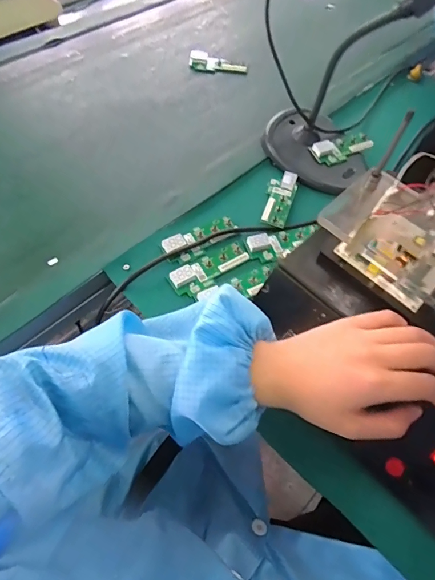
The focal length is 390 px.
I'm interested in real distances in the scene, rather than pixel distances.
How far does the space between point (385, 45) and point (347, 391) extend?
71.2cm

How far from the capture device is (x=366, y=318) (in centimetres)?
30.9

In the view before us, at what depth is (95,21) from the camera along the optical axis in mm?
757

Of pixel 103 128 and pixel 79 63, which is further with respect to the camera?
pixel 79 63

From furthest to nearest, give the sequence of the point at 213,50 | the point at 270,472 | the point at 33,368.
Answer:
1. the point at 270,472
2. the point at 213,50
3. the point at 33,368

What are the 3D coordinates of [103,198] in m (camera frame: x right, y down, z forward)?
(-0.144, -0.116, 0.497)

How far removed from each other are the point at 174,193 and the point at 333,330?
0.971ft

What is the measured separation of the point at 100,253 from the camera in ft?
1.492

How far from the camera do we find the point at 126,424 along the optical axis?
0.318 m

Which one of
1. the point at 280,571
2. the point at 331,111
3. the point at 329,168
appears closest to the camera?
the point at 280,571

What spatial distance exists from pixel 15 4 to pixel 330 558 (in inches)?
42.10

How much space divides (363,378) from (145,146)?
1.424 ft

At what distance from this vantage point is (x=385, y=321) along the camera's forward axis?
0.996ft

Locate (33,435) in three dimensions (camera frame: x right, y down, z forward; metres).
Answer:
(-0.122, 0.096, 0.260)

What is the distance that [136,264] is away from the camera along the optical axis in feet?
1.509

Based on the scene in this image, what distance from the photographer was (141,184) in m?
0.515

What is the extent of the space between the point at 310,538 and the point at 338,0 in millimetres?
1064

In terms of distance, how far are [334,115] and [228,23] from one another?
33.4 centimetres

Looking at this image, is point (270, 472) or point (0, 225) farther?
point (270, 472)

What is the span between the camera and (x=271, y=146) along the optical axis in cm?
56.1

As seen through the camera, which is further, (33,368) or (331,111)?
(331,111)

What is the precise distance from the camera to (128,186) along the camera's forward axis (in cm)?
51.0

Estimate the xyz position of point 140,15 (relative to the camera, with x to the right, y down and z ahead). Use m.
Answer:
(-0.152, -0.541, 0.772)
